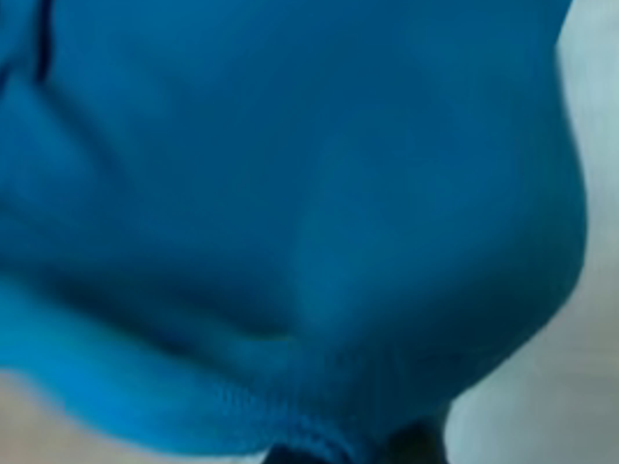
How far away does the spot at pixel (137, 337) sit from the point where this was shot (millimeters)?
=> 437 millimeters
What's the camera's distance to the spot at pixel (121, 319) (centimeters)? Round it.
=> 44 centimeters
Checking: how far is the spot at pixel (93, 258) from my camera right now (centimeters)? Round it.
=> 45 centimeters
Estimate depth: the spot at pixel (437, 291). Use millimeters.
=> 405 millimeters
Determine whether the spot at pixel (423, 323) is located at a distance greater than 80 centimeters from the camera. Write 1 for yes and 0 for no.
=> 0
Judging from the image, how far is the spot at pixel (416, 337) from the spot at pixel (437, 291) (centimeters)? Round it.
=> 3 centimeters
